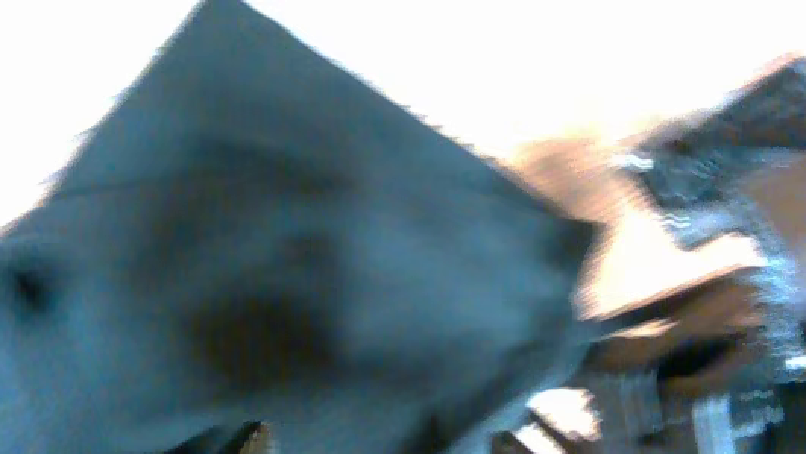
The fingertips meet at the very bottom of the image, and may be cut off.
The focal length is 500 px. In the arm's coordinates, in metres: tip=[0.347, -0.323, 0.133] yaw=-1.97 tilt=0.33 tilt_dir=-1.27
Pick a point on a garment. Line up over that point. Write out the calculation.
Garment: at (280, 266)
Where the gripper would land: (307, 278)
Error right in the picture ≈ -0.012 m
Error up in the picture ≈ 0.006 m
Picture right, in the arm's axes = (cos(yaw), sin(yaw)) = (cos(-1.97), sin(-1.97)) = (-0.389, -0.921)
Picture up, in the arm's axes = (-sin(yaw), cos(yaw)) = (0.921, -0.389)
Move = error right * picture right + error up * picture up = -0.012 * (-0.389, -0.921) + 0.006 * (0.921, -0.389) = (0.010, 0.009) m
New position = tip + move = (0.347, -0.323) + (0.010, 0.009) = (0.357, -0.314) m
Distance to move = sqrt(0.010^2 + 0.009^2) = 0.013 m
Already lined up (within 0.02 m)? 0.013 < 0.02, so yes
